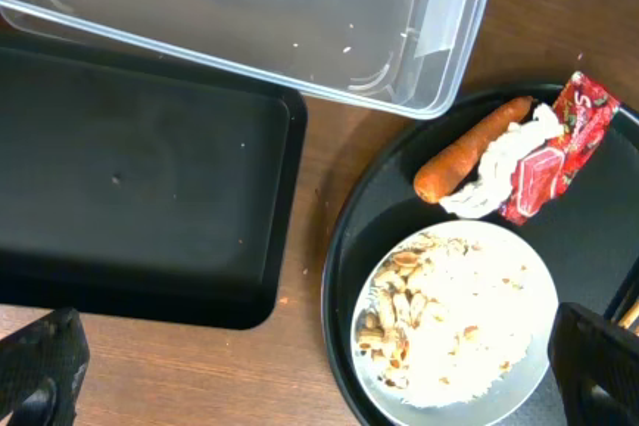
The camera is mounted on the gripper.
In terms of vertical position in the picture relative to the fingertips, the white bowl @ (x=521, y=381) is further down.
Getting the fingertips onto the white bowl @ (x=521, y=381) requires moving 17.9 cm to the right, 29.1 cm down and 22.5 cm forward.
